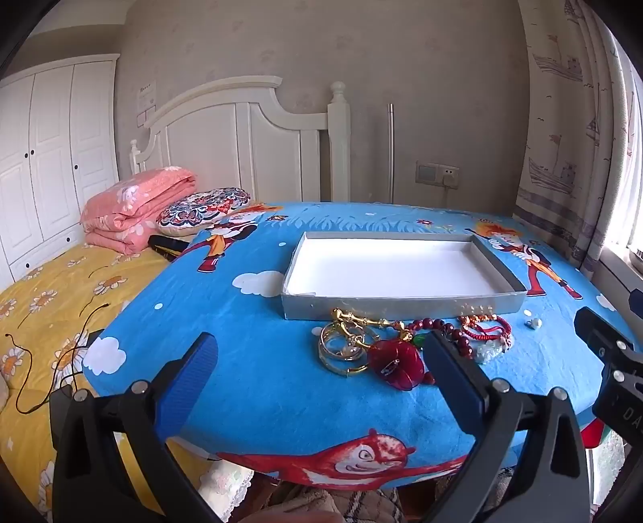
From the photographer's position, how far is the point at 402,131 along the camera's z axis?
817mm

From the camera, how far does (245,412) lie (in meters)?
0.163

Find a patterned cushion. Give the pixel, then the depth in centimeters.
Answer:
(201, 209), 74.0 centimeters

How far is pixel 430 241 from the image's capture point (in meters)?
0.380

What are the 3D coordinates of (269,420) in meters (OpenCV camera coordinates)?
(-0.039, 0.117, 0.158)

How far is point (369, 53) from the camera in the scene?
2.288 ft

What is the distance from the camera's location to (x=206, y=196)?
35.43 inches

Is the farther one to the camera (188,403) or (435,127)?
(435,127)

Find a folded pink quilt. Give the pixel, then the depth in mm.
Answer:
[133,209], 796 mm

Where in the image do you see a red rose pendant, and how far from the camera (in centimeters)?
[398,364], 17.0 centimeters

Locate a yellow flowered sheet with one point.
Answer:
(36,322)

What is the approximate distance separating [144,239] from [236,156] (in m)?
0.565

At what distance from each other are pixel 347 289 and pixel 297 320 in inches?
2.97

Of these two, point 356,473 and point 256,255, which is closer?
point 356,473

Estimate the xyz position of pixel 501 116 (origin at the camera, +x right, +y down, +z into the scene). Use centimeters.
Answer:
(69.5, -57.1, 63.0)

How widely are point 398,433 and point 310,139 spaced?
990mm

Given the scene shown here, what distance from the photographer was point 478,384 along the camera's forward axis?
6.2cm

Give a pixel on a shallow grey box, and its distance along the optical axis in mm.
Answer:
(402,303), 237 mm

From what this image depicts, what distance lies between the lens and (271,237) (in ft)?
1.499

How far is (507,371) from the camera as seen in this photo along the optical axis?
171 millimetres

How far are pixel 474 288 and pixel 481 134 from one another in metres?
0.784

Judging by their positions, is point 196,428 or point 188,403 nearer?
point 188,403

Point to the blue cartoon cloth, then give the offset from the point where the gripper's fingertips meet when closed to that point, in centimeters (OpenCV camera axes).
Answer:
(261, 382), offset (-5.0, 6.5, 5.9)
